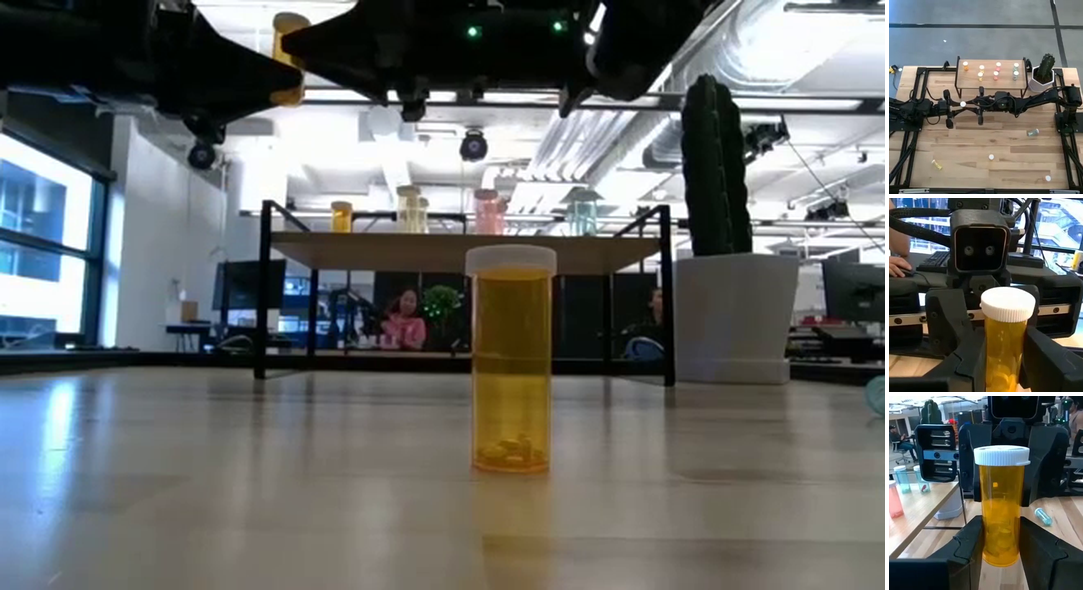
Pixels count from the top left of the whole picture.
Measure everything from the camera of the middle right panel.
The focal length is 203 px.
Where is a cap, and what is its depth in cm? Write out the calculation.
Pixel: (1008, 306)
Edges: (981, 302), (1034, 307)
Apparent size = √((1034 - 981)² + (307 - 302)²) = 53 px
True size ≈ 2.5 cm
Depth = focal length × true size / apparent size = 203 × 2.5 / 53 = 9.6 cm
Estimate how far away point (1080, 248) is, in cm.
342.5
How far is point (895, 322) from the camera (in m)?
0.164
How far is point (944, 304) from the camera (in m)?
0.156
